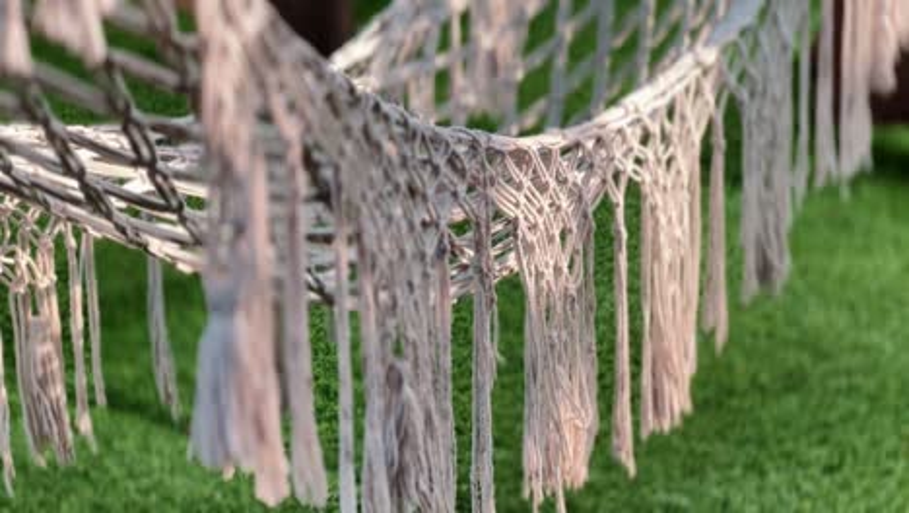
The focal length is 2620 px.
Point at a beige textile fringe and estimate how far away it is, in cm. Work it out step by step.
Pixel: (673, 267)
Opposite edges: (661, 430), (680, 96)
Span in the image = sqrt((680 - 661)**2 + (430 - 96)**2) = 335 px
Actual span ~ 36.2 cm
Depth = focal length * actual span / span in the image = 2620 * 36.2 / 335 = 283.1 cm
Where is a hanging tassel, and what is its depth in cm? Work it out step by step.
Pixel: (298, 344)
Opposite edges: (290, 142), (309, 504)
Span in the image = sqrt((309 - 290)**2 + (504 - 142)**2) = 362 px
Actual span ~ 25.6 cm
Depth = focal length * actual span / span in the image = 2620 * 25.6 / 362 = 185.3 cm
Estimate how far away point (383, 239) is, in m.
2.057
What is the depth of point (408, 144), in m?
2.123
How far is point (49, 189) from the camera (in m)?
2.212
